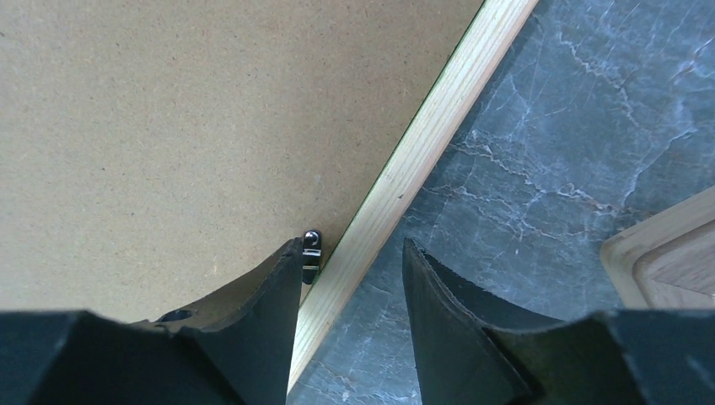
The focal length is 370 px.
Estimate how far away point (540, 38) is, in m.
0.14
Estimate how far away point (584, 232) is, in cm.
15.4
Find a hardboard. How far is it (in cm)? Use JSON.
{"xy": [206, 117], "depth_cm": 14.7}
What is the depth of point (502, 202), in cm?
15.5
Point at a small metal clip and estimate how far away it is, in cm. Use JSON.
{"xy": [311, 238], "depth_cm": 15.3}
